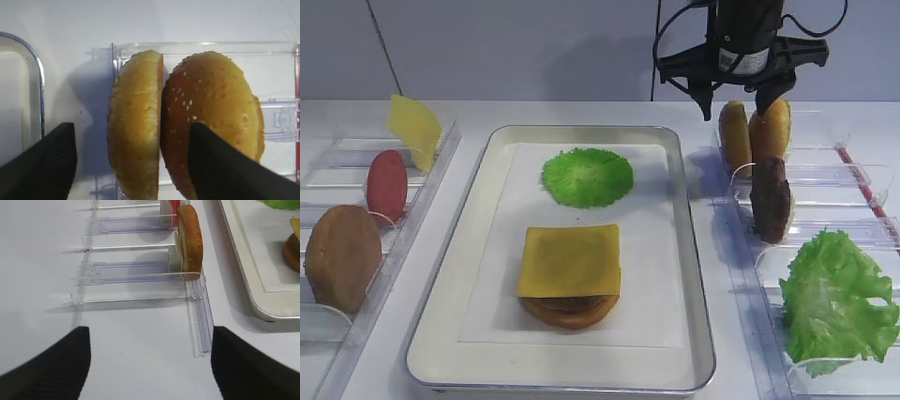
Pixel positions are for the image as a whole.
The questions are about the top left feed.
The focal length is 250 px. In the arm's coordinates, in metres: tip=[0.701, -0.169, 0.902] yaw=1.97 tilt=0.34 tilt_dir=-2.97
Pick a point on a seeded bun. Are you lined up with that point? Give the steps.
Seeded bun: at (211, 117)
Going straight down, the gripper lands at: (133, 135)
Gap right in the image: about 0.039 m
Gap up in the image: about 0.008 m
Image right, in the arm's axes = (cos(yaw), sin(yaw)) = (cos(1.97), sin(1.97)) = (-0.389, 0.921)
Image up, in the arm's axes = (-sin(yaw), cos(yaw)) = (-0.921, -0.389)
Move = gap right * image right + gap up * image up = 0.039 * (-0.389, 0.921) + 0.008 * (-0.921, -0.389) = (-0.023, 0.033) m
Target = tip + move = (0.701, -0.169) + (-0.023, 0.033) = (0.678, -0.136) m
Distance to move = sqrt((-0.023)^2 + 0.033^2) = 0.040 m
Lined up (within 0.02 m)? 0.040 >= 0.02, so no
